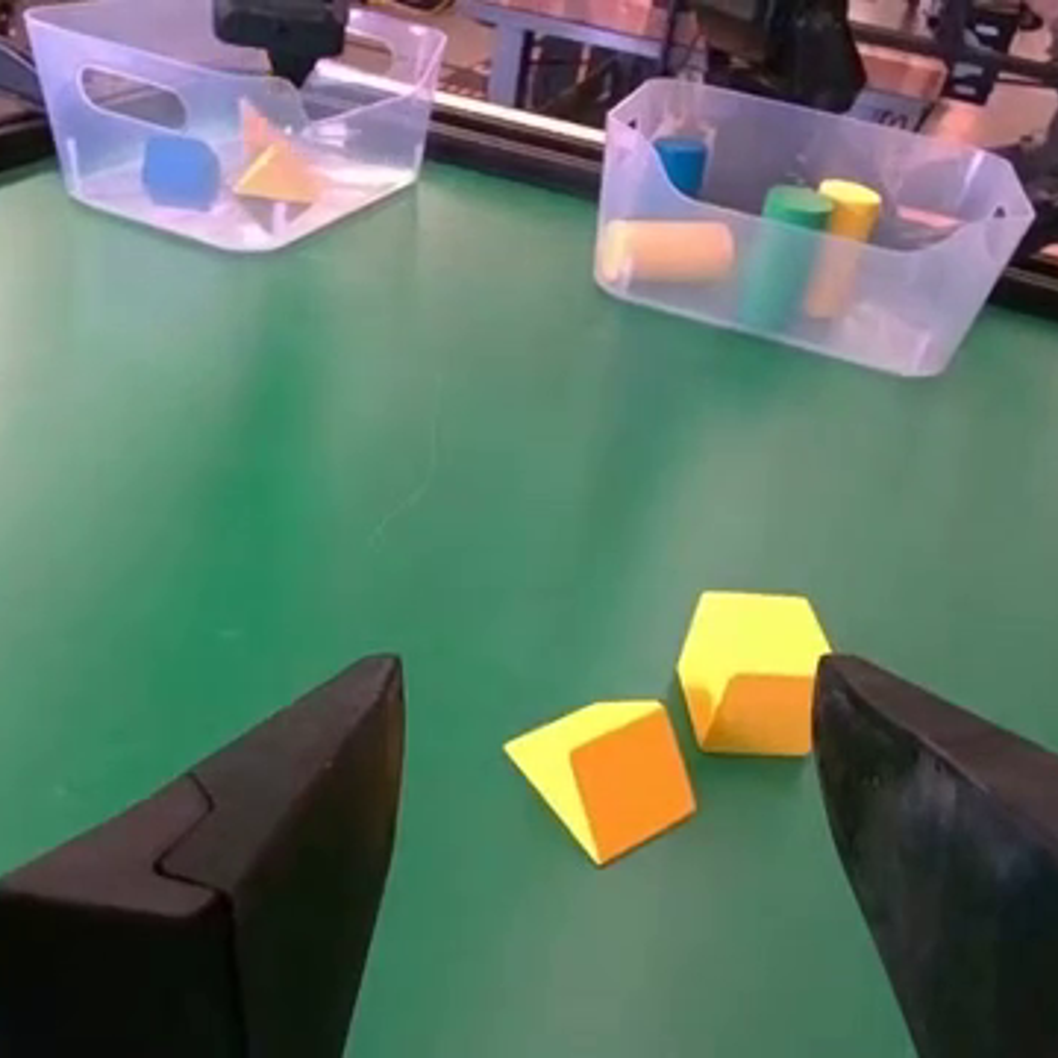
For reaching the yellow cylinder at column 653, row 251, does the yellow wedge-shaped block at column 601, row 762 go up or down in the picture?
up
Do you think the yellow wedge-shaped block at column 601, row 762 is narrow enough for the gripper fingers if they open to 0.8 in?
no
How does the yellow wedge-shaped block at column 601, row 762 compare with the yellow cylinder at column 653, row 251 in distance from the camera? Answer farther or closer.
closer
